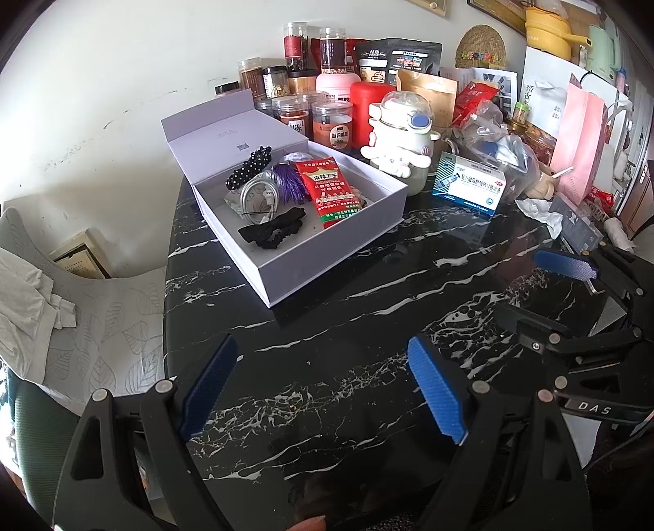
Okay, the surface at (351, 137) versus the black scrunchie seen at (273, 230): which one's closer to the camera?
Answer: The black scrunchie seen at (273, 230)
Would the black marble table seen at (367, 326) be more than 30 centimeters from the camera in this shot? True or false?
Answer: False
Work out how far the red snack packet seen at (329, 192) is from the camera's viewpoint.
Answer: 31.2 centimeters
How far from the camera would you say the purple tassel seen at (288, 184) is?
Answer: 34.5 centimeters
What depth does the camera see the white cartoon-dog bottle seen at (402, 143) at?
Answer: 31.4 centimeters
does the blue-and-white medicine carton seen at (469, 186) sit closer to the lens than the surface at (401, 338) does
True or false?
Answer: False
